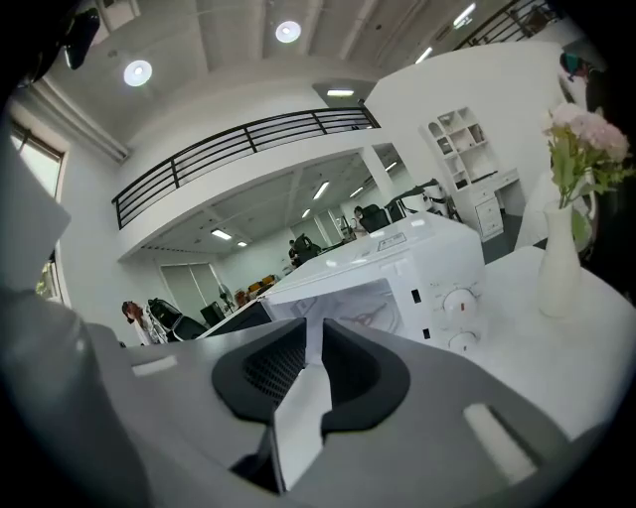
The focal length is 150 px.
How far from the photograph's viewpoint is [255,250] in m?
5.303

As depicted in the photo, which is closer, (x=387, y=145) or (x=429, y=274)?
(x=429, y=274)

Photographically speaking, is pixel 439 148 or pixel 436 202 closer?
pixel 439 148

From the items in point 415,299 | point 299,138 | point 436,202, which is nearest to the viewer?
point 415,299

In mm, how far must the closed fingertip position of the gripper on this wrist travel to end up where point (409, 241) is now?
161

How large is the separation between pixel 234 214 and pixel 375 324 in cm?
407.2

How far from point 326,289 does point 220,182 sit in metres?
2.771

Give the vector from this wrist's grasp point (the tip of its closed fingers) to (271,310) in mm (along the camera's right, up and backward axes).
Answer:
(-108, -92, -239)

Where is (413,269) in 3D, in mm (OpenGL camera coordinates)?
(128, -25, -183)

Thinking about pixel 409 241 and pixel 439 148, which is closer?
pixel 409 241

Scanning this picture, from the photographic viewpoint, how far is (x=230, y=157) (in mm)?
2334

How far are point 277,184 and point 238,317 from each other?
3.423m

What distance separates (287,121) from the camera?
2.611m

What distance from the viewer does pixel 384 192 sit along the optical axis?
3.013 metres

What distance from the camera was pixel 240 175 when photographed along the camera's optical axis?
7.245 feet

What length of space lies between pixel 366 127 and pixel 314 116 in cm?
137.0

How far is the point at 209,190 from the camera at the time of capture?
2069mm

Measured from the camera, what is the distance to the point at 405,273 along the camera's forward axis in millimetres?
190

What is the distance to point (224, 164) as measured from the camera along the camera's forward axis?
2321 mm

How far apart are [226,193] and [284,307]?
8.802ft

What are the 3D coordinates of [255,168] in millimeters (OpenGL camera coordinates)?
(-1076, 1415, -2271)

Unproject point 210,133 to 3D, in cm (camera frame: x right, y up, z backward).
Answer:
(-218.7, 236.9, -216.2)

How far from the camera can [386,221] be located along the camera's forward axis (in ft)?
8.174

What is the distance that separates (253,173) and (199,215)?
5.542 feet

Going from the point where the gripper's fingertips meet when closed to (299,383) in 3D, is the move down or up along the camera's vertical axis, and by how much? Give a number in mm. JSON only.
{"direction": "down", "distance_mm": 297}

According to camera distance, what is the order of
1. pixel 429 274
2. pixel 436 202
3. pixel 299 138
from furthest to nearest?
pixel 299 138 → pixel 436 202 → pixel 429 274

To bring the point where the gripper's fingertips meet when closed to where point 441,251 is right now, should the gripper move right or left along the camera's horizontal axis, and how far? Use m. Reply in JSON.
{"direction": "right", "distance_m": 0.138}
